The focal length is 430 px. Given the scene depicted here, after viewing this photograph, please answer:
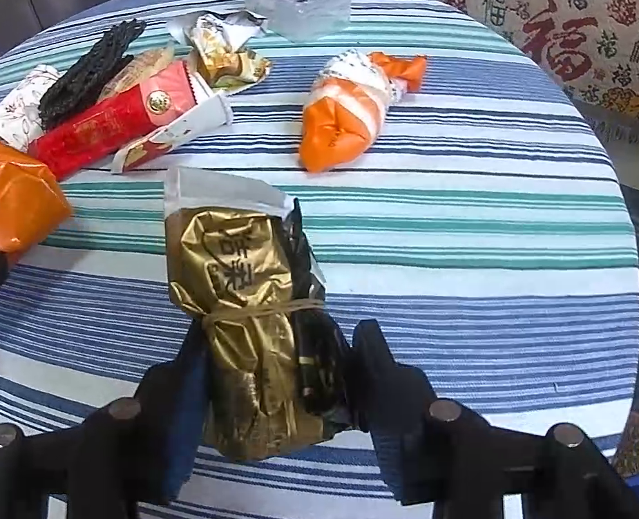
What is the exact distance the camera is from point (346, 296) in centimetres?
18.7

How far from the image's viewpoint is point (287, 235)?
4.85 inches

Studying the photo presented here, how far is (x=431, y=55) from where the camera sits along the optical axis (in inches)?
11.63

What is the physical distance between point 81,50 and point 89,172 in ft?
0.658

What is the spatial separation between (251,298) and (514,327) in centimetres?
12.3

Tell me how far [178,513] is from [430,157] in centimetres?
21.7

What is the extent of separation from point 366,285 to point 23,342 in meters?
0.173

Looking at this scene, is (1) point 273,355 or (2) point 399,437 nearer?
(2) point 399,437

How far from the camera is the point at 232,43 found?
249mm

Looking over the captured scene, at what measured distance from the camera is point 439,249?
198 millimetres

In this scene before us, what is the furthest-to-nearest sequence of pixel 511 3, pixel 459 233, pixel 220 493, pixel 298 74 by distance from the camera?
1. pixel 511 3
2. pixel 298 74
3. pixel 459 233
4. pixel 220 493

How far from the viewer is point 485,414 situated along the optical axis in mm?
153

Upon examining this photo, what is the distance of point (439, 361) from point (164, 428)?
122 millimetres

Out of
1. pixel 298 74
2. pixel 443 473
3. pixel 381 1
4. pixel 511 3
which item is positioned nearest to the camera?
pixel 443 473

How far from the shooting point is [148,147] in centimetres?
21.4

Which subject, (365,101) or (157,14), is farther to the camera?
(157,14)

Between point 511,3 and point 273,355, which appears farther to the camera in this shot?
point 511,3

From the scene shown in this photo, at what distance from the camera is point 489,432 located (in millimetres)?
76

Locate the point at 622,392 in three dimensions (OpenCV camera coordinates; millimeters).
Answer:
(137, 64, 150)

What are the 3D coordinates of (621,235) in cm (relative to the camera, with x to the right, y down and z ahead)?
(17.1, -0.8, 19.5)

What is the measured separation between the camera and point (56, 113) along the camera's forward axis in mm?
220

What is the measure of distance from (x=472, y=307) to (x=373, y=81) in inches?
5.42

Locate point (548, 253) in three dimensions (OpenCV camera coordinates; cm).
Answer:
(11.6, 0.0, 19.3)
